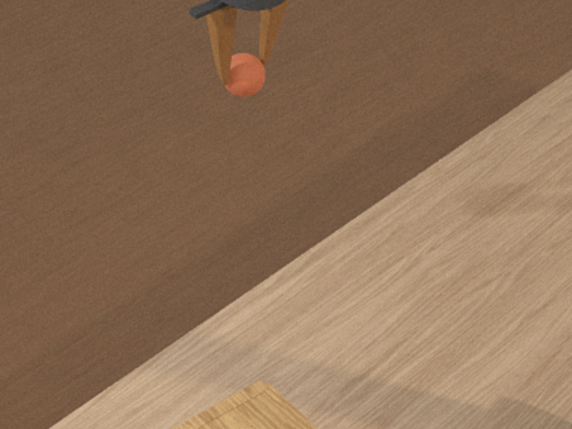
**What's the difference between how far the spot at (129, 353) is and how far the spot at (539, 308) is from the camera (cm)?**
113cm

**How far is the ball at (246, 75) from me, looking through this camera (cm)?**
117cm

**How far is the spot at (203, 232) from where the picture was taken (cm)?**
272cm

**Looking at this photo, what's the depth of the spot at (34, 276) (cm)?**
260cm

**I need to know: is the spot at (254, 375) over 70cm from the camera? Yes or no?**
Yes

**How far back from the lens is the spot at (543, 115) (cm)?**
158cm

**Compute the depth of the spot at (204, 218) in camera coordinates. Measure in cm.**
276cm

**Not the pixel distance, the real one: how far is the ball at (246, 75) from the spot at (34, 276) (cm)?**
154cm

